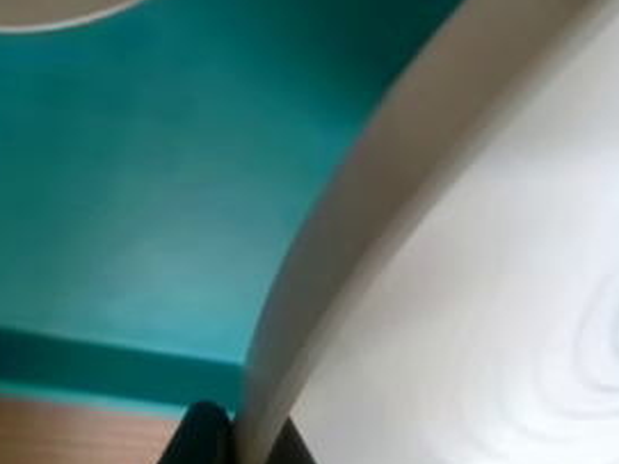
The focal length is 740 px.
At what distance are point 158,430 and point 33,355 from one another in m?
0.059

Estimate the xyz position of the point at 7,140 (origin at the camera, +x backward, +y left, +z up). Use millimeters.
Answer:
(-207, 88, 26)

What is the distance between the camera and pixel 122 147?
21.5 centimetres

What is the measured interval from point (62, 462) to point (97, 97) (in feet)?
0.467

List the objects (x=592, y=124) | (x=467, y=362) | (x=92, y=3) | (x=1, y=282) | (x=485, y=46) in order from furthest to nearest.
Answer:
(x=1, y=282), (x=92, y=3), (x=467, y=362), (x=592, y=124), (x=485, y=46)

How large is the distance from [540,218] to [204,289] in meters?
0.160

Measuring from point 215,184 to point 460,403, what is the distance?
12.3 cm

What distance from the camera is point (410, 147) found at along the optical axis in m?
0.067

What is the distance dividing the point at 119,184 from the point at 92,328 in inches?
2.10

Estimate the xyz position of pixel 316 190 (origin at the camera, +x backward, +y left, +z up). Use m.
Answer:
(-0.233, -0.002, 0.013)

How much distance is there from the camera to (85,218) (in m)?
0.224

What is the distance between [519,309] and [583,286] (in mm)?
11

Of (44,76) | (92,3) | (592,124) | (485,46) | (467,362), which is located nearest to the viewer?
(485,46)

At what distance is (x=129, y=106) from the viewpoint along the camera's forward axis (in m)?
0.209

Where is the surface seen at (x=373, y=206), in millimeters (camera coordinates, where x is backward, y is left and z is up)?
(-67, -6, 2)

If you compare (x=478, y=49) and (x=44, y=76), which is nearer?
(x=478, y=49)

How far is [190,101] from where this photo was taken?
0.696ft

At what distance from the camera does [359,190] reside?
7.1cm

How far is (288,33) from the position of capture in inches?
8.17

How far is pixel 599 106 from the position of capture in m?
0.088

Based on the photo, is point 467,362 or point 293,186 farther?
point 293,186

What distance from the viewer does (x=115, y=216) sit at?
22.5 cm

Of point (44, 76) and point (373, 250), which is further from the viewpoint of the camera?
point (44, 76)
